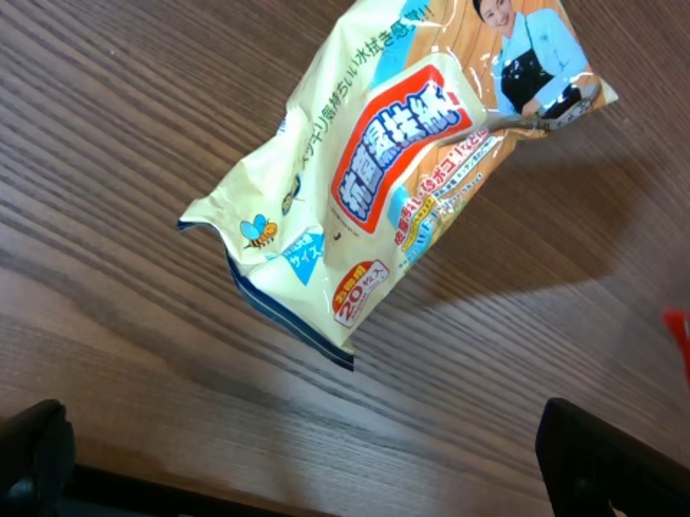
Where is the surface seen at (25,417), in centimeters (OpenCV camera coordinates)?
(-5.7, 2.8, 7.8)

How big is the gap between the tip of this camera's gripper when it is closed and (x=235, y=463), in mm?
253

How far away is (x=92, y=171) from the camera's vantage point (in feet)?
0.70

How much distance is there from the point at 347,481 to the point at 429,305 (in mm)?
155

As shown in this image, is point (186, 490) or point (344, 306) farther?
point (186, 490)

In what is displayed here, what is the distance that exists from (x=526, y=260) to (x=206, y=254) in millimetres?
209

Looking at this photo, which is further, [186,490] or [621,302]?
[621,302]

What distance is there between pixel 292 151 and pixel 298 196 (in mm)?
20

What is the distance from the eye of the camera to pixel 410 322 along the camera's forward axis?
312 millimetres

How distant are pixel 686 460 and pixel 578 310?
0.27m

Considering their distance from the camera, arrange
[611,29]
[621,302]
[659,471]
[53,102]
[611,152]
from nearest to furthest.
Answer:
[659,471] < [53,102] < [611,29] < [611,152] < [621,302]

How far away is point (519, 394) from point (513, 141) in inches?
8.42

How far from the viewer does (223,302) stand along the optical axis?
0.26m

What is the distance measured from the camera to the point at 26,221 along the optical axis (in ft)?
0.70

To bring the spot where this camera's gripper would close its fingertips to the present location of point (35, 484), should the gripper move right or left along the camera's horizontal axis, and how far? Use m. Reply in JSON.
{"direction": "left", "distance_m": 0.047}

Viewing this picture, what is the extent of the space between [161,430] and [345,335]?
5.42 inches

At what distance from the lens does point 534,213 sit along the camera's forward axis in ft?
1.01

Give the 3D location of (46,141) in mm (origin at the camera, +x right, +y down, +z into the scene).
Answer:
(-137, -54, 202)

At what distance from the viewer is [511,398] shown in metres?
0.37

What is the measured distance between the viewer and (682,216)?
1.152 ft

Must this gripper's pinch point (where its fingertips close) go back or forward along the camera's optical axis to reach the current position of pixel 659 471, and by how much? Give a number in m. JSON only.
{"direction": "back", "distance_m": 0.026}

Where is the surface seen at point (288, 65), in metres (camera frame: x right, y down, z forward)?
(-0.028, -0.094, 0.224)

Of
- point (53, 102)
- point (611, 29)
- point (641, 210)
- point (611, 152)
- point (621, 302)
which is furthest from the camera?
point (621, 302)

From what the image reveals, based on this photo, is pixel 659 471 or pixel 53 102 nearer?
pixel 659 471

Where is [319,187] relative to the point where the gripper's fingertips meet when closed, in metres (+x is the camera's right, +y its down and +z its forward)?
(-0.002, -0.065, 0.110)

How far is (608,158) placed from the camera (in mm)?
309

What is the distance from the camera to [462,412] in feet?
1.19
